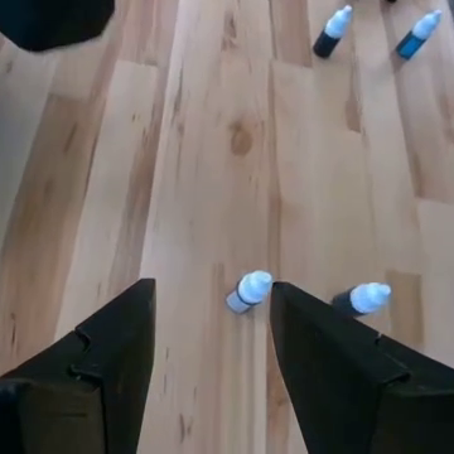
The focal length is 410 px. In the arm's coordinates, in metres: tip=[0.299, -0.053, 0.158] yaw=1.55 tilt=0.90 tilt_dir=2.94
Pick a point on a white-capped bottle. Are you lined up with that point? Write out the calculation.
White-capped bottle: pixel (365, 298)
Spot straight below the gripper: (146, 394)
Gap right in the picture ≈ 0.131 m
Gap up in the picture ≈ 0.055 m
Picture right, in the arm's axes = (cos(yaw), sin(yaw)) = (cos(1.55), sin(1.55)) = (0.021, 1.000)
Picture up, in the arm's axes = (-sin(yaw), cos(yaw)) = (-1.000, 0.021)
Move = gap right × picture right + gap up × picture up = 0.131 × (0.021, 1.000) + 0.055 × (-1.000, 0.021) = (-0.052, 0.132) m
Goal = tip + move = (0.299, -0.053) + (-0.052, 0.132) = (0.247, 0.079) m
Distance to move = √((-0.052)² + 0.132²) = 0.142 m
Lined up (within 0.02 m)? 0.142 ≥ 0.02, so no
